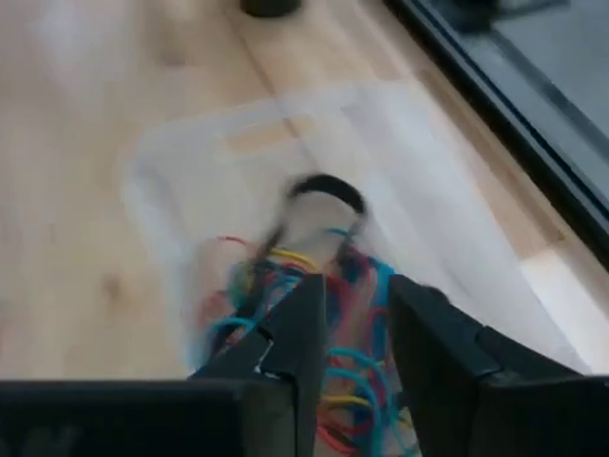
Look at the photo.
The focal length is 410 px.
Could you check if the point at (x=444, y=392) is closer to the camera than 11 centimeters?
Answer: yes
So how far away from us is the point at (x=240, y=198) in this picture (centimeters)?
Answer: 27.0 centimeters
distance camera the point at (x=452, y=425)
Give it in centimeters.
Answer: 6.7 centimeters
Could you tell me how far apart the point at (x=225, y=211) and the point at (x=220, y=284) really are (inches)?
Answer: 2.0 inches
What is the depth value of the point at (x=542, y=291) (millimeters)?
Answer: 241 millimeters
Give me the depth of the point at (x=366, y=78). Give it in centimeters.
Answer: 32.7 centimeters
